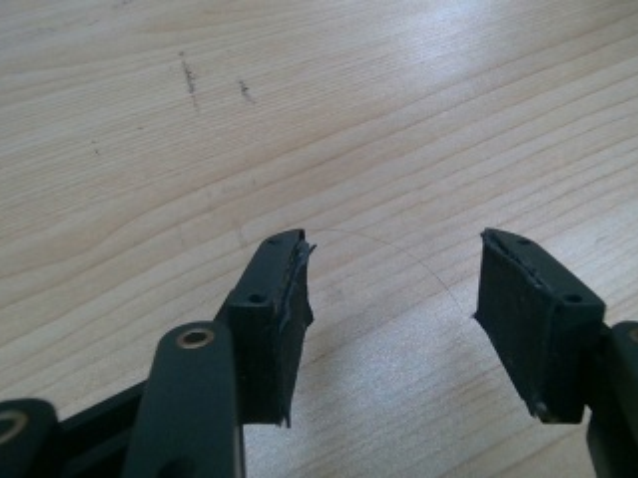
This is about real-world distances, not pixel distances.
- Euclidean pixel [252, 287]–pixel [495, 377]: 0.077 m
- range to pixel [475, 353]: 0.120 m
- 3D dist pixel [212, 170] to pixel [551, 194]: 0.121 m
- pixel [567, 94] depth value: 0.163 m
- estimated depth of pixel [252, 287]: 0.079 m
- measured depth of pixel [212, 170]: 0.165 m
